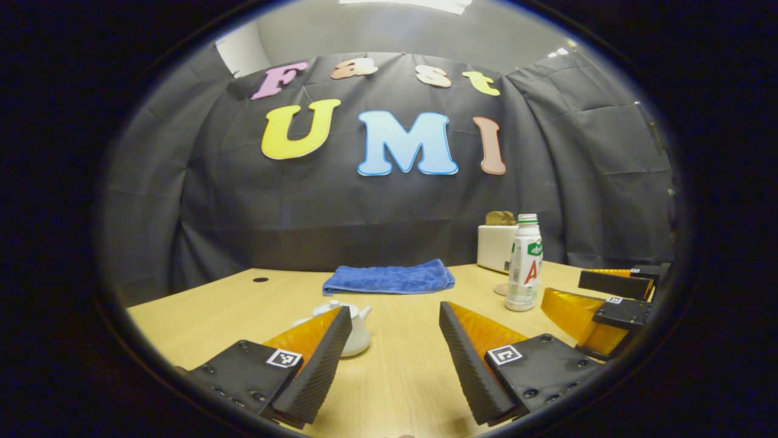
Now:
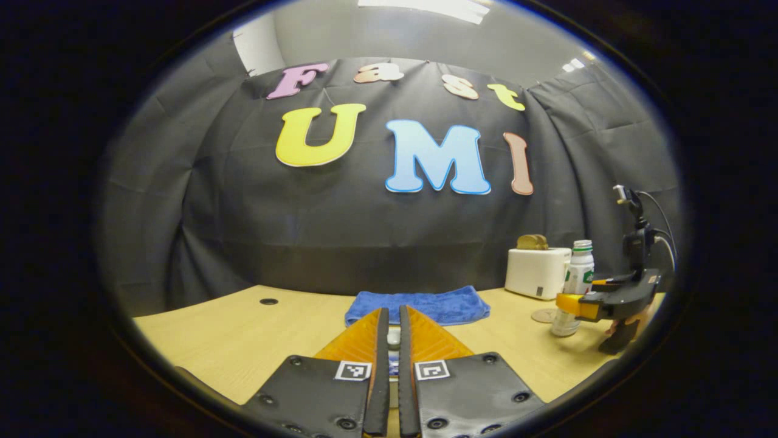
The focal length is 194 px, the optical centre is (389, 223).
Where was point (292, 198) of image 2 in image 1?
[278, 187]
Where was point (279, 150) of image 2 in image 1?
[264, 146]
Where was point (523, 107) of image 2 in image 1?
[498, 92]
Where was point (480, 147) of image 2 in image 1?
[448, 131]
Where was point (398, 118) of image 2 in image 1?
[370, 109]
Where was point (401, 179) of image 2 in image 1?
[371, 164]
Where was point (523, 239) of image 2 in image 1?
[490, 216]
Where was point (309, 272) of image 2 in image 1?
[296, 252]
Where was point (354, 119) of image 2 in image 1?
[330, 113]
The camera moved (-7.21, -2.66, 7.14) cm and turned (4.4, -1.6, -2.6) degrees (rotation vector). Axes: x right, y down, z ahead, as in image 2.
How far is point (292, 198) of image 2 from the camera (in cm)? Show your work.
Match in image 1: (278, 187)
Lens distortion: too large to triangulate
Depth by eye ≈ 59.2 cm
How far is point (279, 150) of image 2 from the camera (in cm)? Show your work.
Match in image 1: (264, 146)
Lens distortion: too large to triangulate
Depth by eye ≈ 60.1 cm
